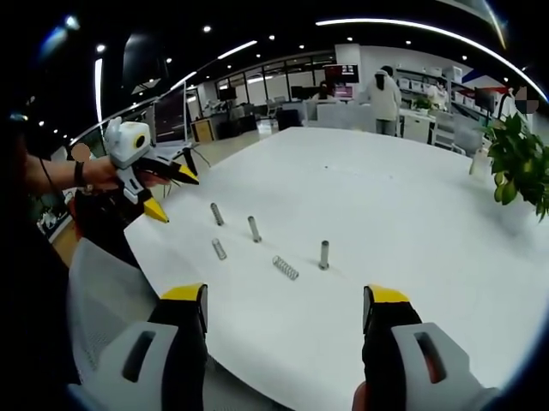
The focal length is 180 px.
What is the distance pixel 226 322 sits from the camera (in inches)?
8.81

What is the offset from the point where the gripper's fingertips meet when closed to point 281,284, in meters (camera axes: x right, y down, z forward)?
(-0.003, 0.058, 0.145)

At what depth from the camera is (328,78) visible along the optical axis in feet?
8.845

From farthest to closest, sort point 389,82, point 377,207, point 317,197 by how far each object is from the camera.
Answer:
point 389,82, point 317,197, point 377,207

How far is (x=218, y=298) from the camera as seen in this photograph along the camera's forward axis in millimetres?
259

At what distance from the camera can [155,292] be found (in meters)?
0.270

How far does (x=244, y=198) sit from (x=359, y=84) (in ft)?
11.009

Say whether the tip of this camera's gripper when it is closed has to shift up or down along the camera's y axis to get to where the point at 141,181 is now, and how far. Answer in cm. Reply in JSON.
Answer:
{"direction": "up", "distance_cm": 11.5}

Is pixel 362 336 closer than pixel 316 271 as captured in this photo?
Yes

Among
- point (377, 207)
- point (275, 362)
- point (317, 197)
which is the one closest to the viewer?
point (275, 362)

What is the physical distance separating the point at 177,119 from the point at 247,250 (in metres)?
0.558

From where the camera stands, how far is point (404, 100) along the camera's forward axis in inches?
127.12

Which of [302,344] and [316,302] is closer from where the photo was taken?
[302,344]

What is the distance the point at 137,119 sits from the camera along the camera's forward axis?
13.686ft

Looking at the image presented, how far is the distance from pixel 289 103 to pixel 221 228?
515.6 cm

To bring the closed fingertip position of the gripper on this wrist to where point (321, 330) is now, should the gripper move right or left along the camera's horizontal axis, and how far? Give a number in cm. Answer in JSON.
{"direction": "right", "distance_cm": 5.0}

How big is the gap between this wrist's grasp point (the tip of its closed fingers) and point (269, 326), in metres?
0.137

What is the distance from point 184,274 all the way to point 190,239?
104 mm

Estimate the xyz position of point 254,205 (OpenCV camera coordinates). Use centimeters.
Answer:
(-6.9, -0.9, 46.0)

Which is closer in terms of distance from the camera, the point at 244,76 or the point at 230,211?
the point at 230,211

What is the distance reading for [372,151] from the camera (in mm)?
678

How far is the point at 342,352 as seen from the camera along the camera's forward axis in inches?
6.63

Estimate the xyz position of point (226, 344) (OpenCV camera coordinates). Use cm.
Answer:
(-7.6, 18.9, 19.4)

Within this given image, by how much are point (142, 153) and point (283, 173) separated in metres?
0.431

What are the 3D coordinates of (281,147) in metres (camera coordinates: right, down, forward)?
(0.002, -0.295, 0.832)

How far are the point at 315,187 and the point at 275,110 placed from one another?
17.148 feet

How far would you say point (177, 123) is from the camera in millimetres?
549
